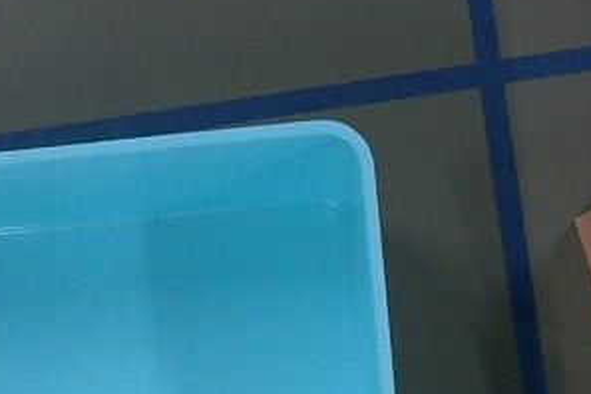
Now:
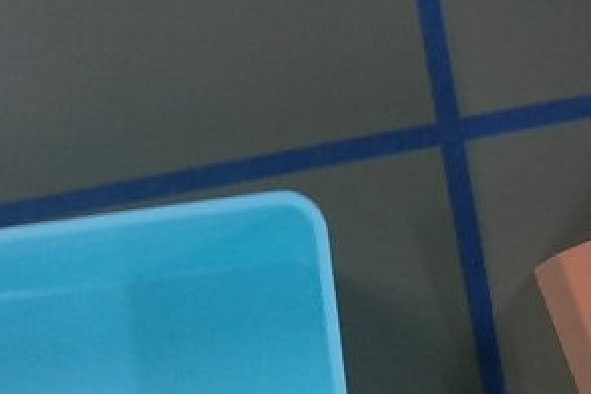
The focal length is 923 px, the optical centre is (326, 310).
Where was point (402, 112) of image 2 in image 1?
[442, 48]
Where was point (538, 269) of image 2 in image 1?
[580, 219]
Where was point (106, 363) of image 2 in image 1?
[119, 304]
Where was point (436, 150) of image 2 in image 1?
[475, 92]
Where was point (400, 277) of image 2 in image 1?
[434, 223]
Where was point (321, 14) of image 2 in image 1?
out of view
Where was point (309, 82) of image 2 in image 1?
[344, 12]
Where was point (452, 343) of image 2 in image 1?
[486, 294]
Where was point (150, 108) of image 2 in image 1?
[173, 34]
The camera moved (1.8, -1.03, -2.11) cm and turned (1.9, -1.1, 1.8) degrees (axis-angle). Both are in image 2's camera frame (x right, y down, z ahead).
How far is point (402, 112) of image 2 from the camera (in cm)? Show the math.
In image 1: (442, 48)
Lens distortion: small
Corrected for the turn = (442, 48) rotated by (-1.9, 1.1, -1.8) degrees = (451, 76)
Parallax in x = 451 - 402 = 49 px
Pixels from centre = 451 - 326 = 125 px
Depth = (focal length · move right - pixels from centre · move ahead) / parallax = (923 · 1.8 - 125 · (-2.11)) / 49 = (1661.4 - (-263.75)) / 49 = 1925.15 / 49 = 39.3 cm
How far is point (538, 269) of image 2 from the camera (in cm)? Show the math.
In image 1: (580, 219)
Lens distortion: small
Corrected for the turn = (580, 219) rotated by (-1.9, 1.1, -1.8) degrees = (596, 241)
Parallax in x = 596 - 538 = 58 px
Pixels from centre = 596 - 326 = 270 px
Depth = (focal length · move right - pixels from centre · move ahead) / parallax = (923 · 1.8 - 270 · (-2.11)) / 58 = (1661.4 - (-569.7)) / 58 = 2231.1 / 58 = 38.5 cm
